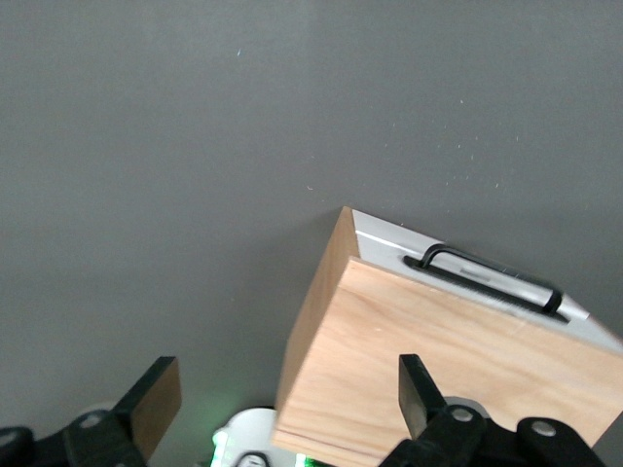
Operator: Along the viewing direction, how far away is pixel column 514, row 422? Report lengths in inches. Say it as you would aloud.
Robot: Sixteen inches
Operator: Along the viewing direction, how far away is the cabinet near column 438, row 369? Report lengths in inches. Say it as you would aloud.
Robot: Sixteen inches
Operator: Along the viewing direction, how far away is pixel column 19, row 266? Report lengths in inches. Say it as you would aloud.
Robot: Twenty-four inches
